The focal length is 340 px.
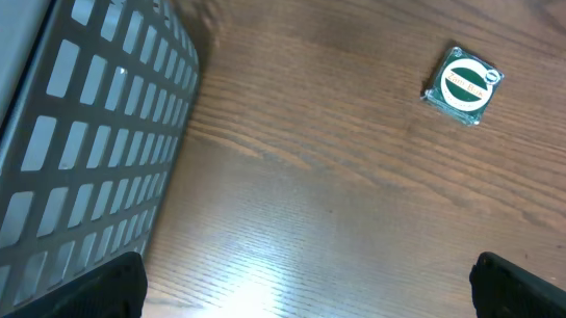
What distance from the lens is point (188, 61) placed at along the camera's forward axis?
327 mm

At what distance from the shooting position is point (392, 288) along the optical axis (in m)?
0.370

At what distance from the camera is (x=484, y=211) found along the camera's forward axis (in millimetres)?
362

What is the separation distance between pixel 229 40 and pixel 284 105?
100mm

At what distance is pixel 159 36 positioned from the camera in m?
0.253

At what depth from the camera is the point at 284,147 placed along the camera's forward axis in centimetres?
38.4

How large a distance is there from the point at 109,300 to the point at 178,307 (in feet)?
1.114

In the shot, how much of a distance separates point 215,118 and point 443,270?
1.010 feet

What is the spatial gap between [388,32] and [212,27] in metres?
0.203

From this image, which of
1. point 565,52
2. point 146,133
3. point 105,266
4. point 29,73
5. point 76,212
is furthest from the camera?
point 565,52

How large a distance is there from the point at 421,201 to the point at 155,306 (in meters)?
0.323

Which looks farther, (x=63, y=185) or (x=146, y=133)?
(x=146, y=133)

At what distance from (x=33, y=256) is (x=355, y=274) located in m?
0.294

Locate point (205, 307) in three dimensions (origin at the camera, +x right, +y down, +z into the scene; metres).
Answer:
(-0.086, 0.167, 0.388)

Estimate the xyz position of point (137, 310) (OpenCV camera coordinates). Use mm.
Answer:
(-41, 43, 99)

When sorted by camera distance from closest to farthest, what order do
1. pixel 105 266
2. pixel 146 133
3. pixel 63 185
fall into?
1. pixel 105 266
2. pixel 63 185
3. pixel 146 133

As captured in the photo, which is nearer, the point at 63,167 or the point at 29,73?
the point at 29,73

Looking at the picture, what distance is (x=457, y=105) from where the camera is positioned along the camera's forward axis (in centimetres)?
34.5

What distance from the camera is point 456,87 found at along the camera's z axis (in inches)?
13.57

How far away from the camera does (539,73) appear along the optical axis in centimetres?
36.0

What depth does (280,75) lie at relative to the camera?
1.268 ft

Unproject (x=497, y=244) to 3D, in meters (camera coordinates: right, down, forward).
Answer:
(0.240, 0.096, 0.360)

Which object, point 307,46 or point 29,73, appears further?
point 307,46
